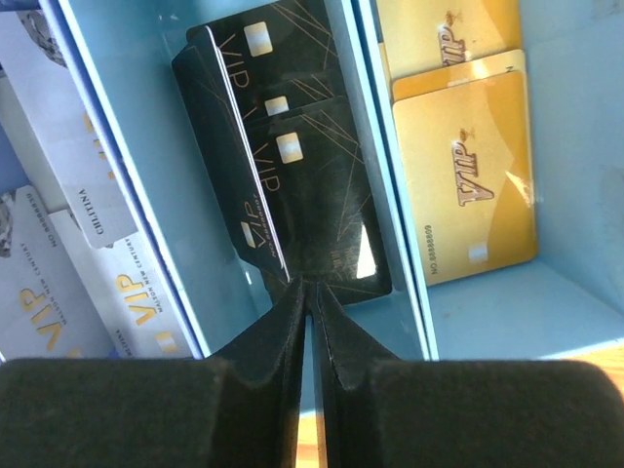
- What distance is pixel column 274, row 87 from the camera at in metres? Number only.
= 0.163
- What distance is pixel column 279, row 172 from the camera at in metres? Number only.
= 0.171
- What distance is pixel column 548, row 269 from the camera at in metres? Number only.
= 0.187
